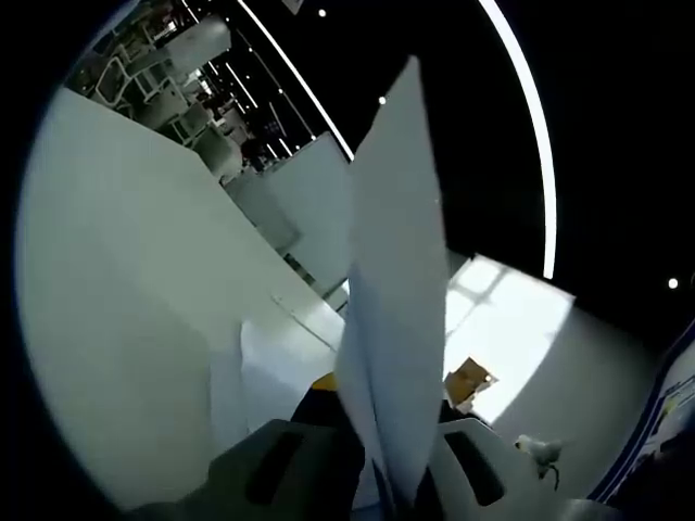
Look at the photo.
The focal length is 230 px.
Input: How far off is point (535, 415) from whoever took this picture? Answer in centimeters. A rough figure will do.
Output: 147 centimeters.
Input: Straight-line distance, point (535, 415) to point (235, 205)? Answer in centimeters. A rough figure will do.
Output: 295 centimeters.
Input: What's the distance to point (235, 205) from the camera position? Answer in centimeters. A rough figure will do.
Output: 76 centimeters.
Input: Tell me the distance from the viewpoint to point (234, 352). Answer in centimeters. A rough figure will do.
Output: 18 centimeters.
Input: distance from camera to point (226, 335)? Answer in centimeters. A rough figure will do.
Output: 18 centimeters.
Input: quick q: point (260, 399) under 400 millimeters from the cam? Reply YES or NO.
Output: YES.
